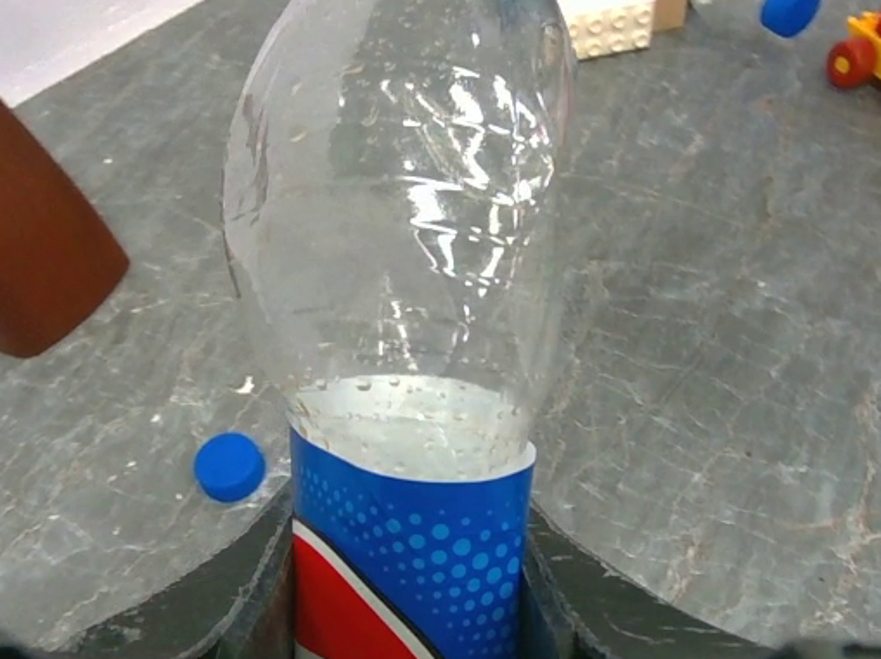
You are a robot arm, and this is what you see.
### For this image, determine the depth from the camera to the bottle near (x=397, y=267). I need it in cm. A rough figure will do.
about 8 cm

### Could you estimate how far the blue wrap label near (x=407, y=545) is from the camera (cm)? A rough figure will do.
about 8 cm

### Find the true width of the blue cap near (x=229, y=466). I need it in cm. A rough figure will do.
about 3 cm

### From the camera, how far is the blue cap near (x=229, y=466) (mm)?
about 330 mm

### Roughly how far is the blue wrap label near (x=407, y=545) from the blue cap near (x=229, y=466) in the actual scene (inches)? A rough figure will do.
about 10 in

